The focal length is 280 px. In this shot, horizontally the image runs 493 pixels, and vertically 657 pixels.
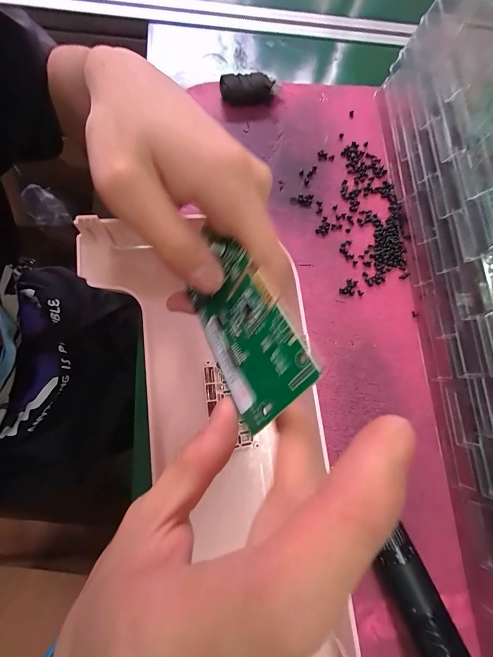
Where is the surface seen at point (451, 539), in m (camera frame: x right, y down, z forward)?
(0.191, 0.197, 0.266)

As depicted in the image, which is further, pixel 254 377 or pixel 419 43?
pixel 419 43

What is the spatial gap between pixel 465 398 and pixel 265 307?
26.5 centimetres

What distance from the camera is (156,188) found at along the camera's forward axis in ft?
0.372

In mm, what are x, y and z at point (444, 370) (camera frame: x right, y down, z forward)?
(197, 42, 283)

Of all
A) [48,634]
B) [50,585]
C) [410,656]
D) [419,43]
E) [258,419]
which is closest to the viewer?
[258,419]

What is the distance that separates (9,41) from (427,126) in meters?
0.372

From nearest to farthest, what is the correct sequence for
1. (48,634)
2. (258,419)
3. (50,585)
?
(258,419)
(48,634)
(50,585)

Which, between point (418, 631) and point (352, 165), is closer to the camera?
point (418, 631)

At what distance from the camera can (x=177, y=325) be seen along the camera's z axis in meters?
0.262

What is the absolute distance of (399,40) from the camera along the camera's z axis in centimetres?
39.6

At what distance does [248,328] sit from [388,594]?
11.02 inches

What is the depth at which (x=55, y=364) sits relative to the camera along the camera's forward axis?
0.365m

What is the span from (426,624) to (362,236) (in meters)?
0.339

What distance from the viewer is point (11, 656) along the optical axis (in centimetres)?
31.7

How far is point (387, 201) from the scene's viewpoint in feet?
1.077

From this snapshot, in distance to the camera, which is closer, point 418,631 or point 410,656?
point 418,631

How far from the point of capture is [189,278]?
0.421ft

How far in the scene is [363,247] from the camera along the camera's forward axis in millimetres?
310

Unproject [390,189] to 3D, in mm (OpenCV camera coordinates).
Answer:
(167, -162, 331)

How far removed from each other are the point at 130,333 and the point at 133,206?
34.6 cm

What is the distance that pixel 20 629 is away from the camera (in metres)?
0.344

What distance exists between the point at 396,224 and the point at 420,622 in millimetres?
357
